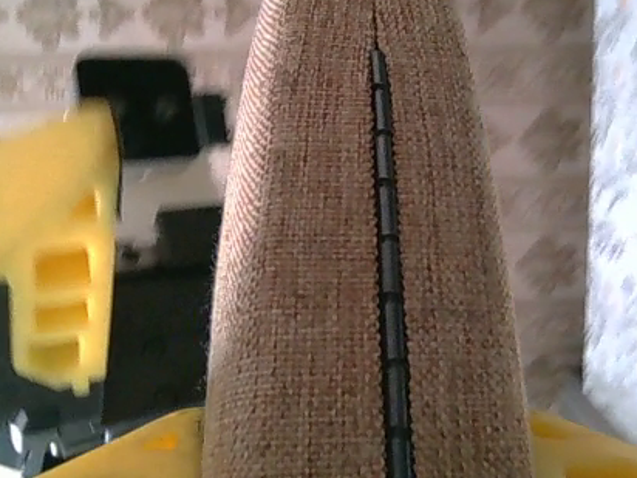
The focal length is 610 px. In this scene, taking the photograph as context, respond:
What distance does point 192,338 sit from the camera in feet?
0.61

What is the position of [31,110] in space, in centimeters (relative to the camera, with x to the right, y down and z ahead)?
(-31.2, -14.0, 66.2)

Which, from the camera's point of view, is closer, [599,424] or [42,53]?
[599,424]

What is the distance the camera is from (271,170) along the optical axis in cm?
7.0

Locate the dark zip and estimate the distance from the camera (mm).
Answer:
[384,303], 65 mm

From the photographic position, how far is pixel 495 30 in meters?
0.63

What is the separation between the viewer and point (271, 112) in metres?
0.07

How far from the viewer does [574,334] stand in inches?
27.12

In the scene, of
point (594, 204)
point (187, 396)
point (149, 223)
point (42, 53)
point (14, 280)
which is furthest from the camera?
point (42, 53)

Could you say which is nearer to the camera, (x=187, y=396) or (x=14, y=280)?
(x=14, y=280)

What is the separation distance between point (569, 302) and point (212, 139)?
571 mm

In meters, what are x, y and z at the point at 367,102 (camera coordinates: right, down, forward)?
(0.006, -0.017, 0.073)

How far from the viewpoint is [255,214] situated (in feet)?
0.23

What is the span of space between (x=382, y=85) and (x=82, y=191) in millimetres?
69

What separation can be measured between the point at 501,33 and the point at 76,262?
0.60 metres

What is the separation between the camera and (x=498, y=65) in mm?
636

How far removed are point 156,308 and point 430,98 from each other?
0.443ft

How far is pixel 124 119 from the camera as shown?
0.21m
